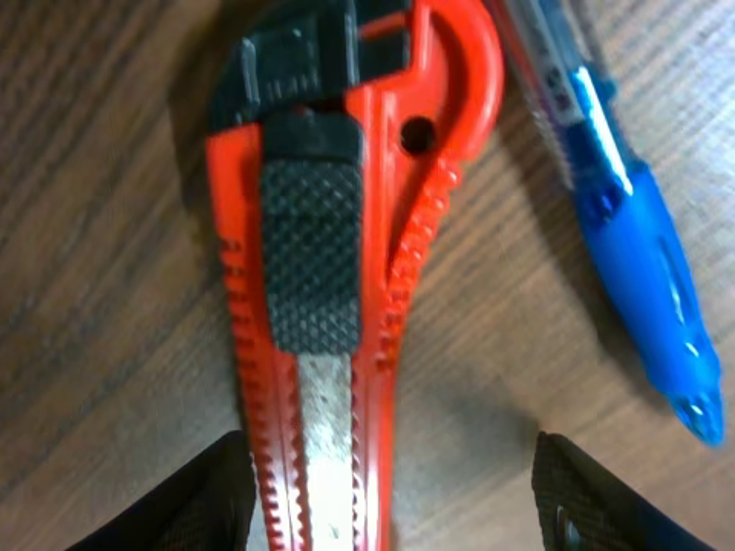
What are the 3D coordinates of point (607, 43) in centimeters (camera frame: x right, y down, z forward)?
(3.3, -3.2, 6.6)

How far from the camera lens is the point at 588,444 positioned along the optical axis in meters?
0.097

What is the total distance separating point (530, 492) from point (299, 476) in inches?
1.94

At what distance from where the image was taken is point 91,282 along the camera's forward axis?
0.087m

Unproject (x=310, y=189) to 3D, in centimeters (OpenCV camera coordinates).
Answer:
(-0.7, -1.1, 6.4)

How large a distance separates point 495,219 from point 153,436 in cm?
7.9

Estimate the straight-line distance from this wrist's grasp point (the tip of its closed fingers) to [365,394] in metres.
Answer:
0.019

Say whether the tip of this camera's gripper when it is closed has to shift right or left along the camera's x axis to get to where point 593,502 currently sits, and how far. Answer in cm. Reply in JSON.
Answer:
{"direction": "right", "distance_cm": 2.6}

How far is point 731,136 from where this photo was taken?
7.0 centimetres

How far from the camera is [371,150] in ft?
0.208

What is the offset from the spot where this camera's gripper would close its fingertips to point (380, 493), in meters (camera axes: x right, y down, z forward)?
(-0.003, 0.008, 0.003)

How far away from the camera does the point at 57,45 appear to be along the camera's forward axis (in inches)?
2.78

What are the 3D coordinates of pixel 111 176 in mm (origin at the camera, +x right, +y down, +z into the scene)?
(-39, -15, 78)

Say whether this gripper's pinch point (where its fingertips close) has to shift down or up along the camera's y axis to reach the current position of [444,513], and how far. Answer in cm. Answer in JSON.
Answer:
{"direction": "down", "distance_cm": 1.8}

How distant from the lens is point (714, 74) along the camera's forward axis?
6.6 cm

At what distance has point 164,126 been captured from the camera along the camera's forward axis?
0.075m

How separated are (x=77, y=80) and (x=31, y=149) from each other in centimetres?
1.4

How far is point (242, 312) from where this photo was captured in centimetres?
7.6

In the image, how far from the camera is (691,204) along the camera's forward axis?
0.075 meters

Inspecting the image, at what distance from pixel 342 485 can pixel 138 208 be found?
0.062 metres

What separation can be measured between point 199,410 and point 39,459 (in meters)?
0.038

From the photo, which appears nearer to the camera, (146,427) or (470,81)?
(470,81)

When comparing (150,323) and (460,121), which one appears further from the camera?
(150,323)

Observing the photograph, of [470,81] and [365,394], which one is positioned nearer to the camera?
[470,81]

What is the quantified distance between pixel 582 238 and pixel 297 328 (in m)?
0.047
